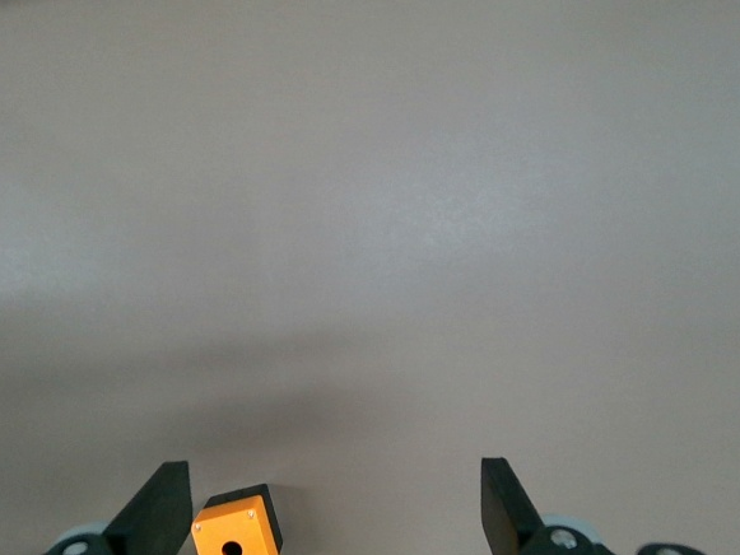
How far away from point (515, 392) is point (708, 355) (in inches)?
8.98

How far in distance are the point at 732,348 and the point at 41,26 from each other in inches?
34.17

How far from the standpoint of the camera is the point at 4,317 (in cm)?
56.1

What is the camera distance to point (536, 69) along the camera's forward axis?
1.817 ft

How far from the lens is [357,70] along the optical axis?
0.554m

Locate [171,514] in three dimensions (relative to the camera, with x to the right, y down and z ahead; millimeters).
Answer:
(-55, 66, 134)

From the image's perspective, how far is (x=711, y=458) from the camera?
1.859 ft

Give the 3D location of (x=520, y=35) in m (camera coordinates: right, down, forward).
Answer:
(0.168, -0.271, 0.553)

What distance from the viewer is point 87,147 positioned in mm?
556

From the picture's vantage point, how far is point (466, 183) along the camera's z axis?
1.830 feet

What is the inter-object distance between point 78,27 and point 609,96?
1.974ft

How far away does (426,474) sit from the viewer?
1.863 feet

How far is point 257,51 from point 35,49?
0.825 feet

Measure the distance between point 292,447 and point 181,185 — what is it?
326 millimetres

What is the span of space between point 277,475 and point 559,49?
22.96 inches

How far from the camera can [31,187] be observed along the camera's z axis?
0.557 m

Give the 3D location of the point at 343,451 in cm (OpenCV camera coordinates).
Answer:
(-3.1, 20.2, 56.7)

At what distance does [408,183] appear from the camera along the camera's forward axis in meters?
0.558
